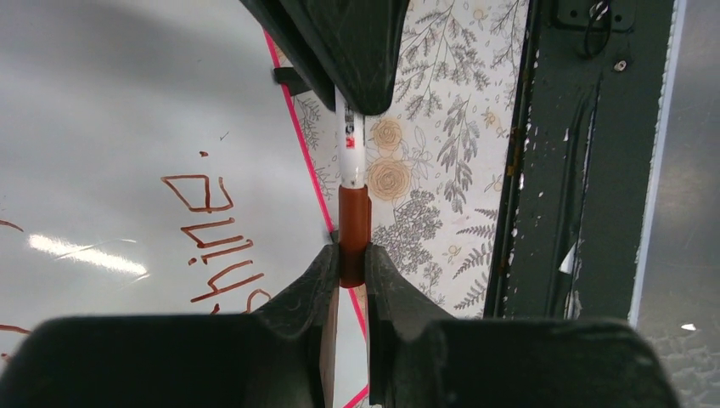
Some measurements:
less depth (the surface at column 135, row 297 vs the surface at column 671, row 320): the surface at column 135, row 297
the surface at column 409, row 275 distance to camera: 34.9 cm
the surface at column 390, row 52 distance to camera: 11.2 cm
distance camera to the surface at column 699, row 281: 34.3 cm
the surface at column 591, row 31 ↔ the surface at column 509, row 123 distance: 11.1 cm
